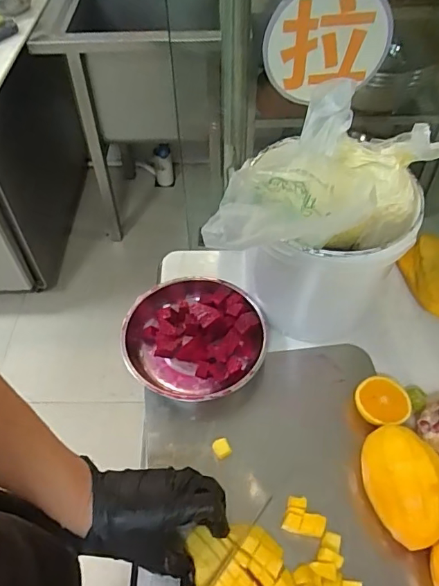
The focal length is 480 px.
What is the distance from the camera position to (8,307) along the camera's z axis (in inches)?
69.34

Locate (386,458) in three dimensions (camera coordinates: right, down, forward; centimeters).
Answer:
(17.2, 17.0, 50.4)

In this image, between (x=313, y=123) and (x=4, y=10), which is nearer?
(x=313, y=123)

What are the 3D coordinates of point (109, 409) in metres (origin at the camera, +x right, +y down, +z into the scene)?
(-0.344, 0.366, 1.510)

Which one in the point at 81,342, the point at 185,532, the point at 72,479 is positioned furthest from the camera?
the point at 81,342

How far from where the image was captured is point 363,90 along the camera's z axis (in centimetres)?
150.9

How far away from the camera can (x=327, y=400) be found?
23.86 inches

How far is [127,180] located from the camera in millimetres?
2385

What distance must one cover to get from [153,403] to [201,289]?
0.173 metres

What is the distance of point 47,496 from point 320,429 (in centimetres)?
31.8

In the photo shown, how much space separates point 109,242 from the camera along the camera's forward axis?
6.760 ft

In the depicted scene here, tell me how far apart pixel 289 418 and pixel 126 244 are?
5.113ft

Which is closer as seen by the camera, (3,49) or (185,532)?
(185,532)

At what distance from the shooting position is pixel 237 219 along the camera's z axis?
454 millimetres

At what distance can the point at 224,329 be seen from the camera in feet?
2.132

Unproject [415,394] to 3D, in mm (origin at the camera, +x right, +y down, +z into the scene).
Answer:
(237, 122, 590)

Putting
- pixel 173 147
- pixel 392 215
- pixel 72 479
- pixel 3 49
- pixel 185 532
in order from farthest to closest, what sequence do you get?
pixel 173 147
pixel 3 49
pixel 392 215
pixel 185 532
pixel 72 479

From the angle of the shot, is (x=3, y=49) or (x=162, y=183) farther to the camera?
(x=162, y=183)

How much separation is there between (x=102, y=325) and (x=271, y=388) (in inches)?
48.41

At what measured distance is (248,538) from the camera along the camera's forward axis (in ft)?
1.600

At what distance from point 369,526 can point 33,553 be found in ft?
1.192

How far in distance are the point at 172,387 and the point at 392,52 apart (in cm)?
142.8

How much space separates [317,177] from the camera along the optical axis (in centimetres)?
45.8
